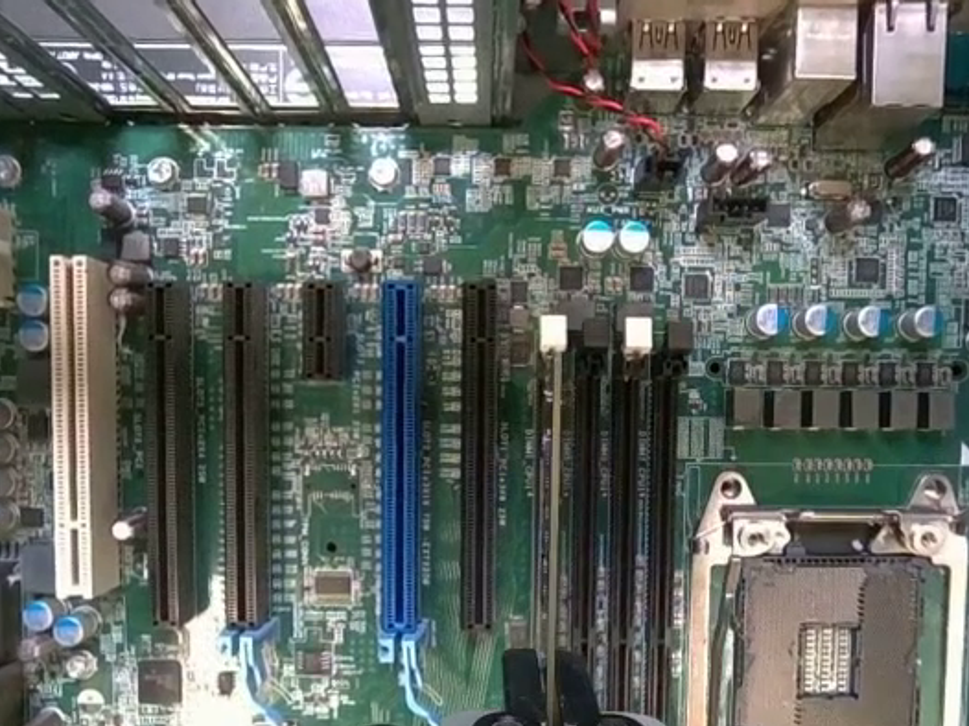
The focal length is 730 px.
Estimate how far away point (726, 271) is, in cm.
19.3
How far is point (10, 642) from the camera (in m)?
0.19
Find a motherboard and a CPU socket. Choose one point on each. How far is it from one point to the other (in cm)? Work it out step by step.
Motherboard: at (341, 222), depth: about 19.2 cm
CPU socket: at (829, 636), depth: about 19.6 cm
Offset across the image: about 17.3 cm
Depth offset = 19.6 - 19.2 = 0.4 cm
Total distance = sqrt(offset across the image^2 + depth offset^2) = sqrt(17.3^2 + 0.4^2) = 17.3 cm
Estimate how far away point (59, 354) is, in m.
0.18
